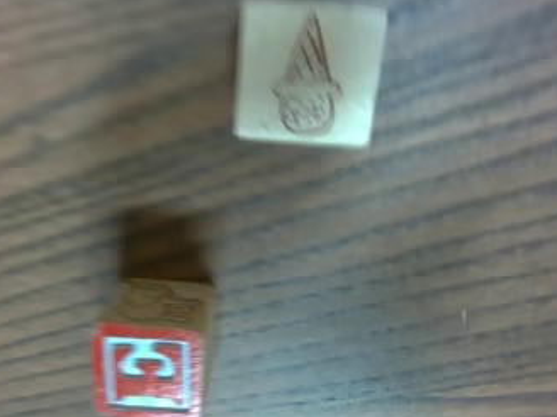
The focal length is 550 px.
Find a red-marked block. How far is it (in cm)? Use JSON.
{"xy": [151, 333], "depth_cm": 14.4}
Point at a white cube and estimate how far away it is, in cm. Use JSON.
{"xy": [311, 53], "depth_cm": 11.7}
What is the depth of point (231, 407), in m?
0.185
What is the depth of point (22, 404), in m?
0.193
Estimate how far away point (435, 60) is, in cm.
14.2
